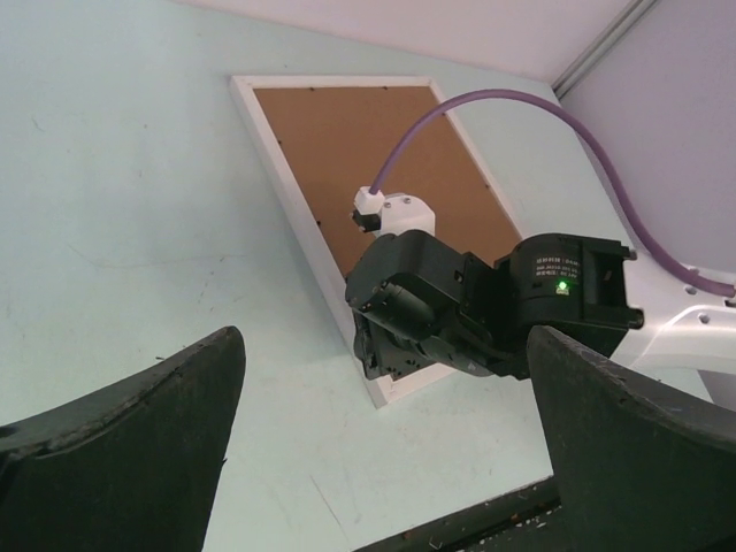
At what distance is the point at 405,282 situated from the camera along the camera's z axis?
291 mm

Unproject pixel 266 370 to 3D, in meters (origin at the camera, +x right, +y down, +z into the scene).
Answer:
(-0.100, 0.094, 0.494)

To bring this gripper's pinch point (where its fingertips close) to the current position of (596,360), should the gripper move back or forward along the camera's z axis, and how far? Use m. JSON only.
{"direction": "back", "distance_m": 0.039}

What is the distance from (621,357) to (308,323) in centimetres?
33.4

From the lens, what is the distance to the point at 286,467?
1.511ft

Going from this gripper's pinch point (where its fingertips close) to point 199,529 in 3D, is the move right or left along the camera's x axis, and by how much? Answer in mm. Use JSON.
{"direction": "left", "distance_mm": 45}

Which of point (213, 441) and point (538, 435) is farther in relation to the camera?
point (538, 435)

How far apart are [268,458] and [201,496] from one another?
1.186 ft

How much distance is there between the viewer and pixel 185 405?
10.9 cm

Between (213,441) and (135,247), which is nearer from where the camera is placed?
(213,441)

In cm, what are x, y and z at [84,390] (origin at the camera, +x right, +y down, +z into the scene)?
(-23.8, 9.6, 42.1)

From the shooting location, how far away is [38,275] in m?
0.447

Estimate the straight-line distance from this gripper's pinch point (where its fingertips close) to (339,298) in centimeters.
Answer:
40.1

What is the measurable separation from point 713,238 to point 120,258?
0.888m

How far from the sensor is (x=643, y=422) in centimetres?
7.9

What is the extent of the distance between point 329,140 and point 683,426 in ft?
2.052

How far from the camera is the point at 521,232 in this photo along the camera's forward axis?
0.735 metres

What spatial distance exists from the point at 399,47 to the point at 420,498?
0.704 metres

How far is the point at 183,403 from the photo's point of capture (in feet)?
0.353

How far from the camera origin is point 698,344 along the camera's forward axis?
26.7 cm

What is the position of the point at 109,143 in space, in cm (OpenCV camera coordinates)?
(-27.4, -14.1, 53.3)

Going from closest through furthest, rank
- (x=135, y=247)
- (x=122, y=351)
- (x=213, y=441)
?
(x=213, y=441) → (x=122, y=351) → (x=135, y=247)

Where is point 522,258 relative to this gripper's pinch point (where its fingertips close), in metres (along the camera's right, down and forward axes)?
(0.093, -0.030, 0.158)

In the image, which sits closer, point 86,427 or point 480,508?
point 86,427

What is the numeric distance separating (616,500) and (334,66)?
75.1 cm

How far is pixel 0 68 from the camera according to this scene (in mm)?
520

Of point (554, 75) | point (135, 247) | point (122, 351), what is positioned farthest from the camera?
point (554, 75)
